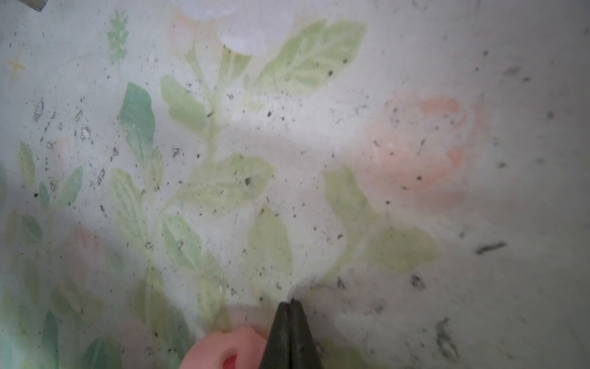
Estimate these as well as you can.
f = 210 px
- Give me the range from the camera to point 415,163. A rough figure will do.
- 8 centimetres
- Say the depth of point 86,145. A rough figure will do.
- 15 centimetres
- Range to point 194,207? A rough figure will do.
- 12 centimetres
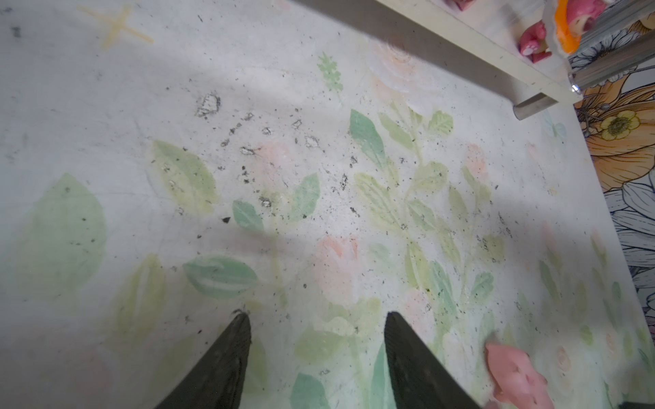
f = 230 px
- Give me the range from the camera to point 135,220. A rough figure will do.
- 11 centimetres
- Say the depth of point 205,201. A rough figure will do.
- 13 centimetres
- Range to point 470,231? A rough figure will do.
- 23 centimetres
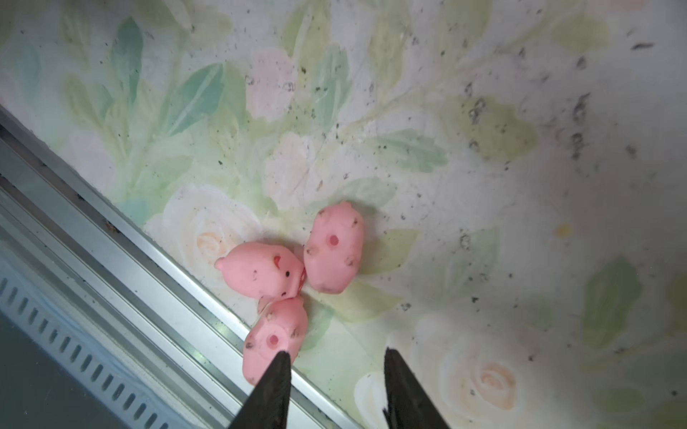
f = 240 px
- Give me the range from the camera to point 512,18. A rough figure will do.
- 13 centimetres
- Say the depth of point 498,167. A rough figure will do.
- 14 centimetres
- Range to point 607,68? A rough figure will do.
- 12 centimetres
